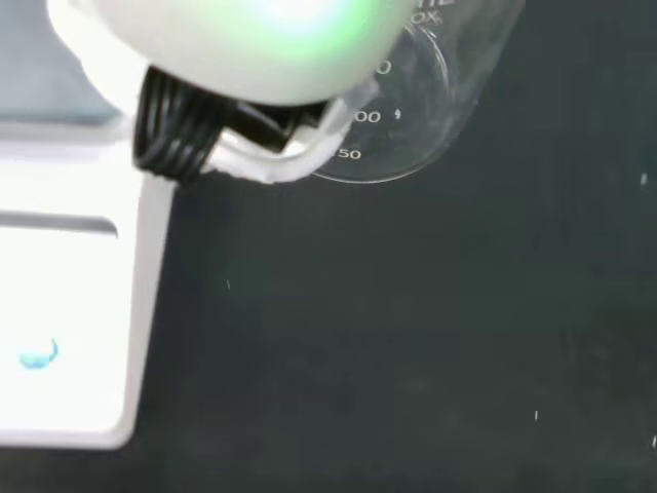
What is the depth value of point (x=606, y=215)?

0.313m.

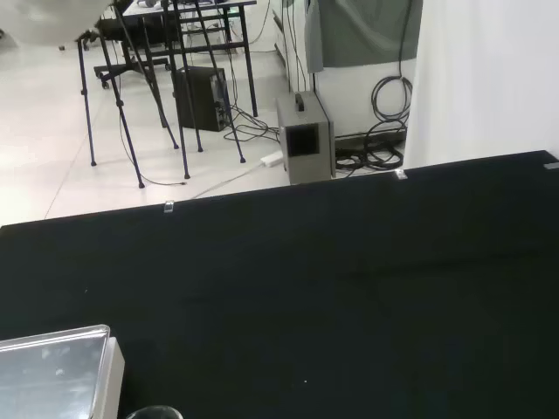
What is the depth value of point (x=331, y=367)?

0.704m.

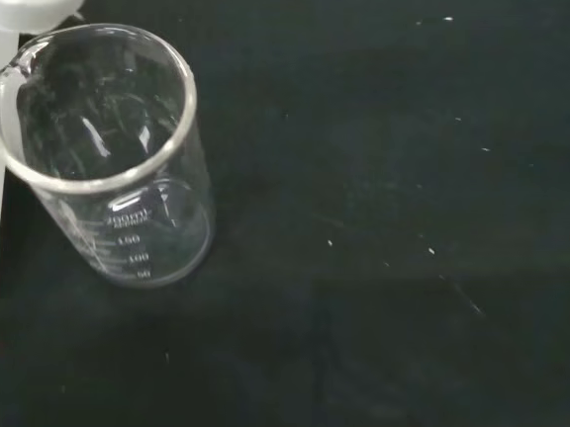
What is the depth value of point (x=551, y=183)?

0.300m.

